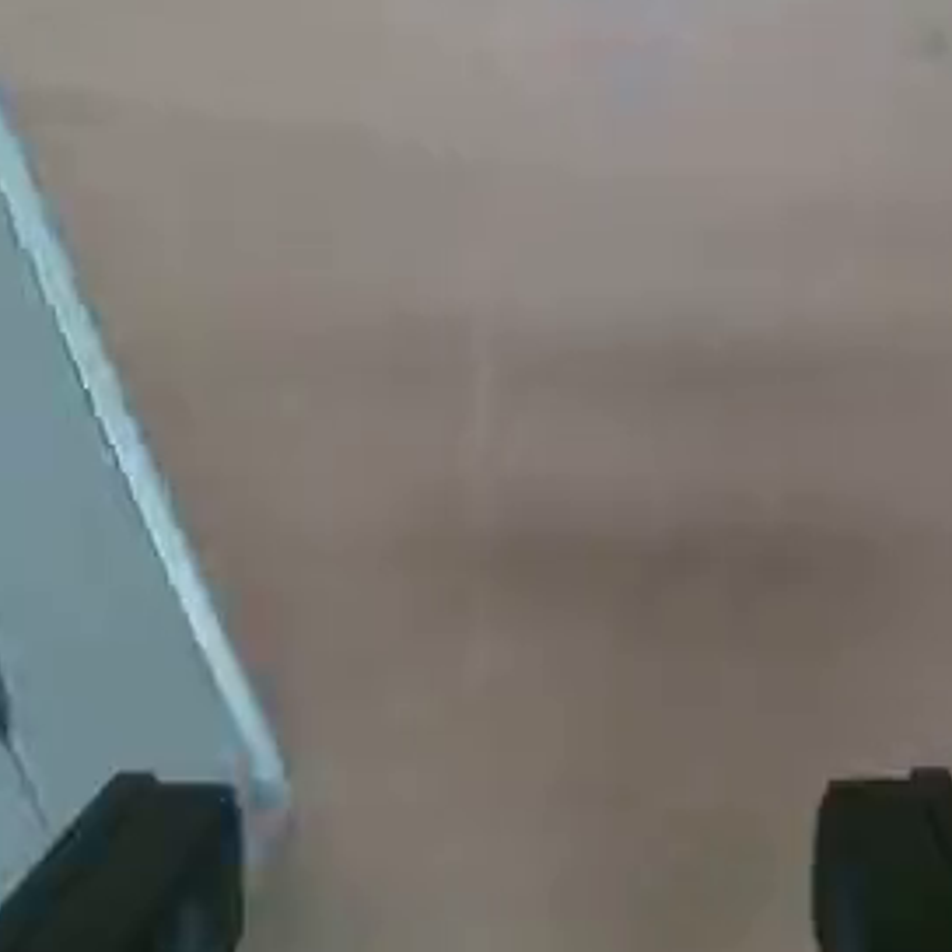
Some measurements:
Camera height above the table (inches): 22.5
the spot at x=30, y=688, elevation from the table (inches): 5.4
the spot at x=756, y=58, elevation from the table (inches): 0.0
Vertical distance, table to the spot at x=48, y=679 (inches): 4.9
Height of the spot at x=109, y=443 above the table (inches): 0.7
